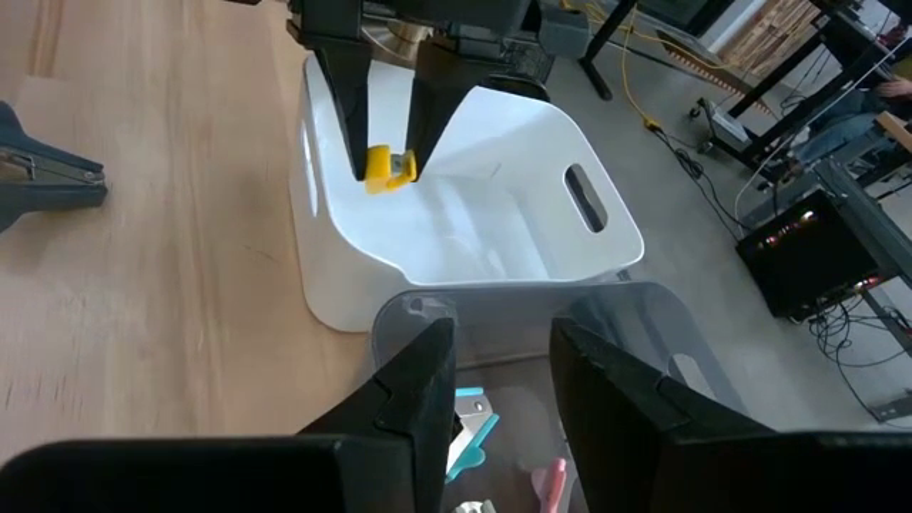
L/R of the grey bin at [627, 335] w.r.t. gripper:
Right.
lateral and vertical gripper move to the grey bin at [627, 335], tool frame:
9.3 centimeters to the right, 9.4 centimeters down.
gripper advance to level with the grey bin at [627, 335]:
16.2 centimeters.
